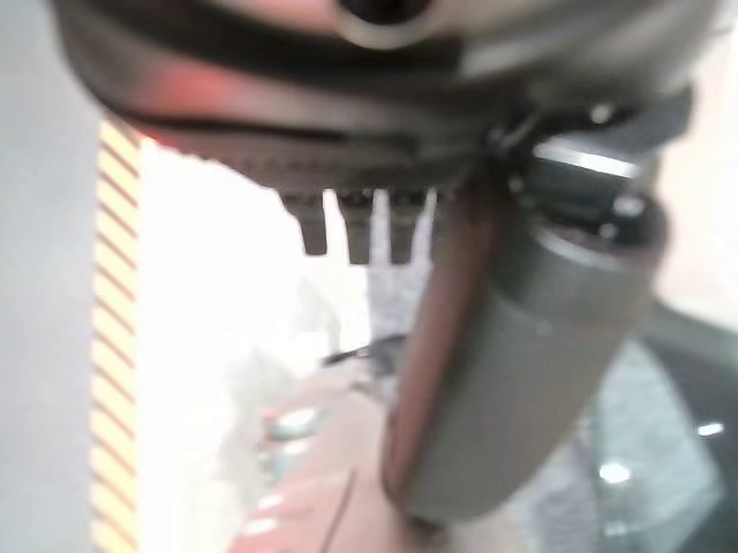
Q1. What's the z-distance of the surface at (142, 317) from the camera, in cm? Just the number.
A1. 60.5

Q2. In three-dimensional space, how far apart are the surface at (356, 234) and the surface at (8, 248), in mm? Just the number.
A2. 793

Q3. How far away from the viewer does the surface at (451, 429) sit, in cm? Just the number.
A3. 6.4

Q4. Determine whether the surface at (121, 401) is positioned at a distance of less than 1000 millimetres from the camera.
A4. yep

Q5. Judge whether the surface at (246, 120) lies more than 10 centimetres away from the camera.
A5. nope

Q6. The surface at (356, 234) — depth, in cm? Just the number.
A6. 16.4

